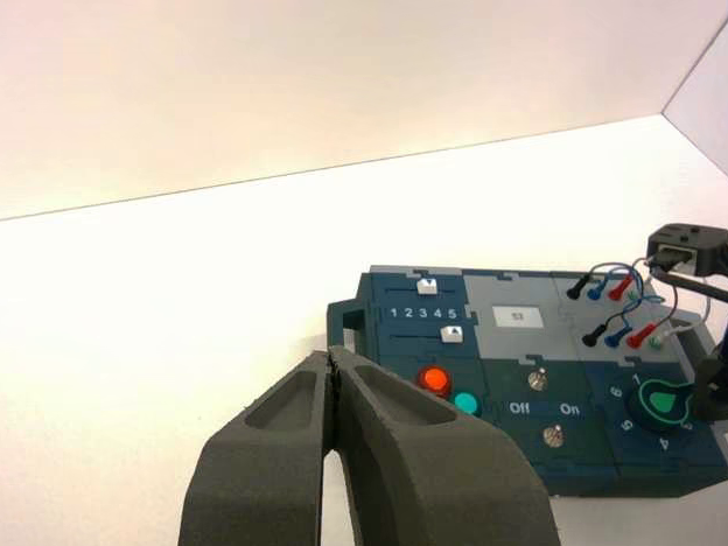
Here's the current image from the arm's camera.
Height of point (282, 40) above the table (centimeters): 20
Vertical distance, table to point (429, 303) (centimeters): 9
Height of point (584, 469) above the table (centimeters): 9
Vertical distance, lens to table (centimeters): 52
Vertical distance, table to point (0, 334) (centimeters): 0
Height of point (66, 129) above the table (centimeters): 13
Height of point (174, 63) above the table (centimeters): 19
